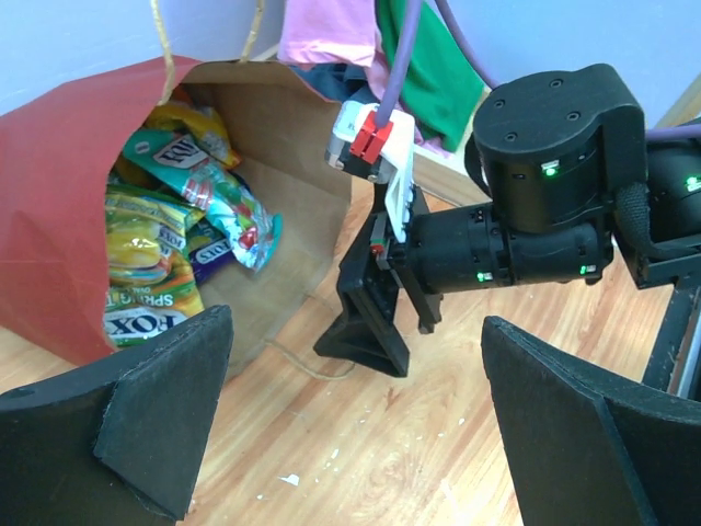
- Depth check: is pixel (610, 362) in front of pixel (447, 262) from the camera's point of view? Answer yes or no.
- no
- distance from camera to pixel (61, 32) (meters)?
- 0.457 m
- Which one is closer to the lens, pixel (325, 438) or pixel (68, 243), in this image?
- pixel (68, 243)
- Need the camera-distance difference: pixel (229, 410) minus pixel (103, 221). Measure in meters.
- 0.152 m
- Distance of pixel (103, 221) relative to pixel (229, 410) (meters)?
- 0.217 m
- how far pixel (325, 438) from pixel (447, 262)
Measure in meters.
- 0.209 m
- Determine the distance from pixel (68, 243) to pixel (61, 32). Measure in meters.
- 0.361 m
